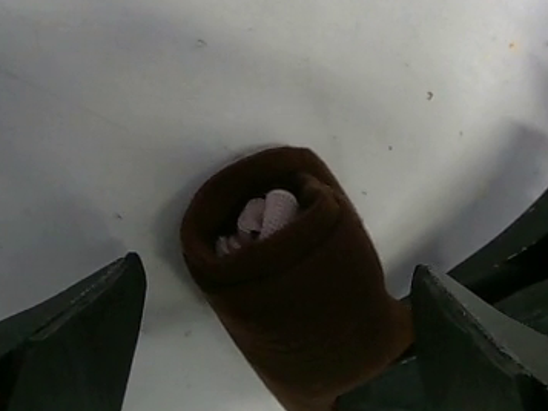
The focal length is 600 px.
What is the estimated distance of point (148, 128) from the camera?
15.1 cm

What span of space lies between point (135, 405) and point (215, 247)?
5.6cm

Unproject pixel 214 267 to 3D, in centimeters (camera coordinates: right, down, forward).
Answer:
(-1.6, 1.6, 15.9)

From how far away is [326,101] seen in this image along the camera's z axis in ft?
0.587

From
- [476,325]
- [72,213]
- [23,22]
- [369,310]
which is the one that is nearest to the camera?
[476,325]

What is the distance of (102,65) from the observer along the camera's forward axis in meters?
0.139

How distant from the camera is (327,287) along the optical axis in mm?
162

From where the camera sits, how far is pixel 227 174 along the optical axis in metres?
0.166

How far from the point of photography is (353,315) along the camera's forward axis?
0.169 metres

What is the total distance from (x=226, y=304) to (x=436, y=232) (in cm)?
10.4

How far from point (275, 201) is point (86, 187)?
49 mm

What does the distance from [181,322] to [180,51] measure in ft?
0.258

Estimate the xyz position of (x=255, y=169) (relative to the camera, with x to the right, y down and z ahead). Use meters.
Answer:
(-0.005, -0.010, 0.169)

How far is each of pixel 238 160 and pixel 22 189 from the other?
2.24 inches

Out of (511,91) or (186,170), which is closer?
(186,170)

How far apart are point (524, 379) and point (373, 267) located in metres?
0.095

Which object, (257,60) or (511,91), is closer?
(257,60)

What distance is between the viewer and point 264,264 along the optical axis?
6.16 inches

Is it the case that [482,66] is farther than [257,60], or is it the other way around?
[482,66]

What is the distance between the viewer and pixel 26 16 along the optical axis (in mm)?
127

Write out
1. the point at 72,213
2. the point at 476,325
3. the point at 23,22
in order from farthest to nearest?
the point at 72,213
the point at 23,22
the point at 476,325

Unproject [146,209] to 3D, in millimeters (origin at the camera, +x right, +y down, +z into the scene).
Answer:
(-33, 1, 159)

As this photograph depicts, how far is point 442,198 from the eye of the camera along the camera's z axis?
0.226 meters
